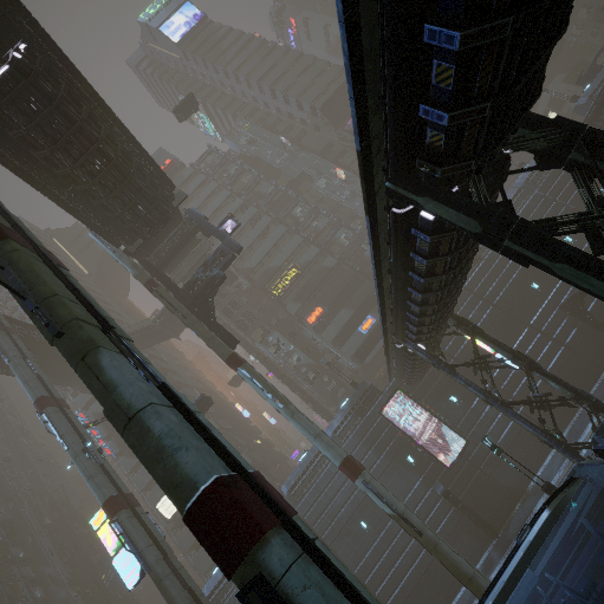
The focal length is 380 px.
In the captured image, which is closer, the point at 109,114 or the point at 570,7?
the point at 570,7

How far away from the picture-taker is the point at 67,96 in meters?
16.9

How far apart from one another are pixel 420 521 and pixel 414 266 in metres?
13.3

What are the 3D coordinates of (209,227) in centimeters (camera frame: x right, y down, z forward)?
(-720, -583, 2912)

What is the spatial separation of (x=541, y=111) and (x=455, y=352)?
187 ft

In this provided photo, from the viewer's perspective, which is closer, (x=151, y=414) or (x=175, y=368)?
(x=151, y=414)

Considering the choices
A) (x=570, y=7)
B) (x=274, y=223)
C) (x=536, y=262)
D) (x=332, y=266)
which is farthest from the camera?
(x=274, y=223)

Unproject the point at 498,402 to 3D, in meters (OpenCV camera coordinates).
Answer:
(9.47, 4.82, 18.67)

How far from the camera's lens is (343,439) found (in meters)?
32.9

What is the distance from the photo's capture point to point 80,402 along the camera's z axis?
52.7 m

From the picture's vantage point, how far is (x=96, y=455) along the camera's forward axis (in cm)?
2430

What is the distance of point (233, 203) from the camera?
2224 inches

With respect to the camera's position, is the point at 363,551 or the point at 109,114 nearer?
the point at 109,114

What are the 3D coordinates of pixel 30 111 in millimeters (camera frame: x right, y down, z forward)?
(-11831, -8292, 15922)

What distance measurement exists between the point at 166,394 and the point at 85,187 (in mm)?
17086

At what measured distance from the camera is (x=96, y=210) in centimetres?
2217

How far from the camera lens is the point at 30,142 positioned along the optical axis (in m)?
17.1

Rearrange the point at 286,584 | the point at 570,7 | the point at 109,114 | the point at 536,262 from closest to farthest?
the point at 286,584
the point at 570,7
the point at 536,262
the point at 109,114

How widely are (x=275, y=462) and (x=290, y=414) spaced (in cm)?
3538

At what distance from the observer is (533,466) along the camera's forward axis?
29.0m

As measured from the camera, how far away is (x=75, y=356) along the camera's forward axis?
7310 millimetres

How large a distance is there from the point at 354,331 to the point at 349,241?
46.7 feet

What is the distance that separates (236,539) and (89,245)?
249 feet
